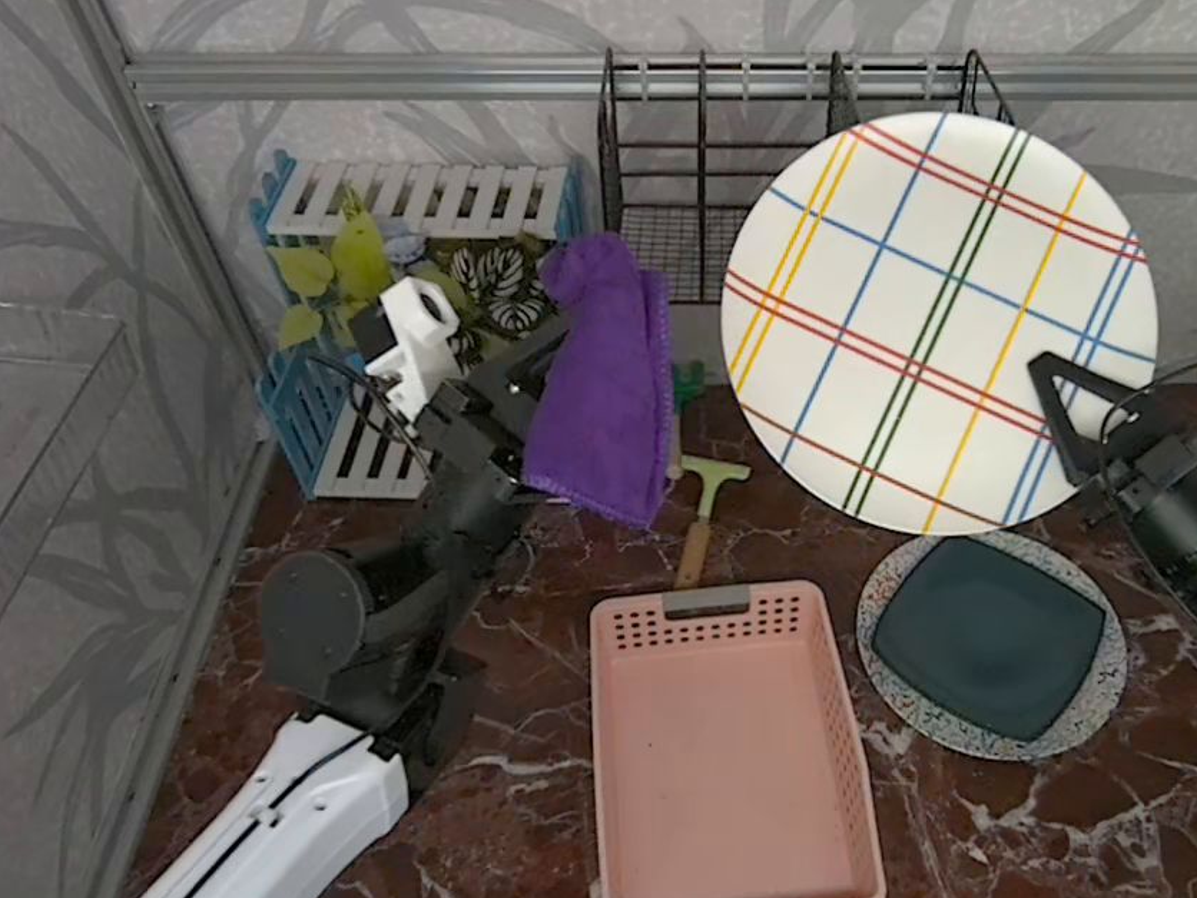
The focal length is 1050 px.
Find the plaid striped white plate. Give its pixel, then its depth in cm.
(899, 285), 62.4 cm
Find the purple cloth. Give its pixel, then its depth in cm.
(600, 426), 51.0 cm
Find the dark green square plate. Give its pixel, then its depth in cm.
(988, 638), 97.8 cm
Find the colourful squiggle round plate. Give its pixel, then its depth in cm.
(978, 645), 97.5 cm
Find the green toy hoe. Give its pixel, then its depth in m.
(699, 536), 1.064 m
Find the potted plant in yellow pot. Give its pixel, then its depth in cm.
(491, 272), 94.5 cm
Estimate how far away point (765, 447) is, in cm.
60.1
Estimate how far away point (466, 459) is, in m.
0.501
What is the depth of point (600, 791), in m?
0.830
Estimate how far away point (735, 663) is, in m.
0.996
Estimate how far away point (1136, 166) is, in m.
1.063
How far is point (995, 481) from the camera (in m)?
0.607
